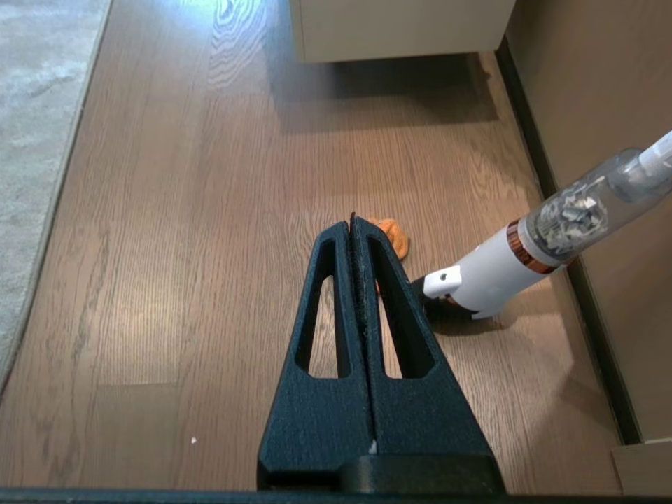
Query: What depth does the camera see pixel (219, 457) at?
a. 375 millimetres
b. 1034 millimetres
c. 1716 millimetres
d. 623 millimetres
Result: d
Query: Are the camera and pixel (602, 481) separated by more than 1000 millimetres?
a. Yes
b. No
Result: b
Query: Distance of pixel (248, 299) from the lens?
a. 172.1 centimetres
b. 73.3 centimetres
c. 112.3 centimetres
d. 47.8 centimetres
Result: b
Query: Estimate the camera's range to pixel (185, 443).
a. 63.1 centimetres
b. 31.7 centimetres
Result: a
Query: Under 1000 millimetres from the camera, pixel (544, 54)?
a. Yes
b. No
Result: a
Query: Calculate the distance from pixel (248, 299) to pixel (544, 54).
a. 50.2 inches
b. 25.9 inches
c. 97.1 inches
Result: b
